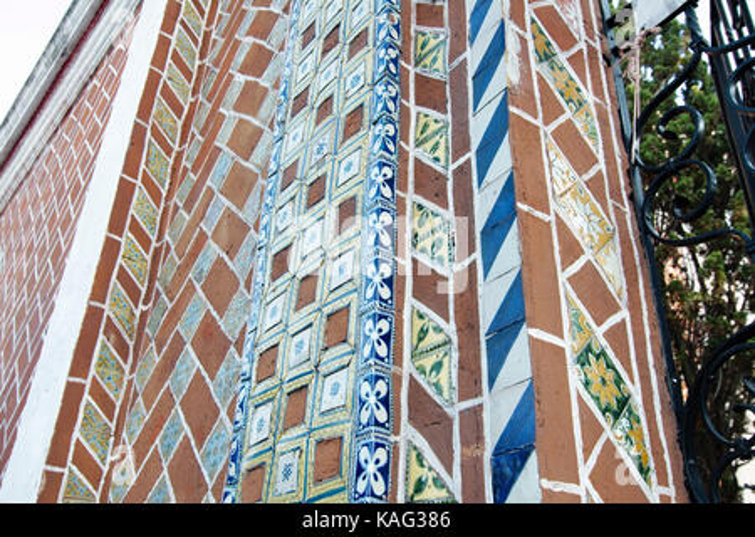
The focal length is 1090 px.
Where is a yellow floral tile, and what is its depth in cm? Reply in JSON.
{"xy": [432, 354], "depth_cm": 139.1}
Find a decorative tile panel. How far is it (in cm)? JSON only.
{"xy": [608, 390], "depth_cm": 132.7}
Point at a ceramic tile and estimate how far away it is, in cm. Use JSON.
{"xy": [564, 84], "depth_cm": 158.1}
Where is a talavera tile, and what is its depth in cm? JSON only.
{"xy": [432, 235], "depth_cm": 148.0}
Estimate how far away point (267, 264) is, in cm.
163.6
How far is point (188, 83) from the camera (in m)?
2.629
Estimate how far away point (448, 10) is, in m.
1.688
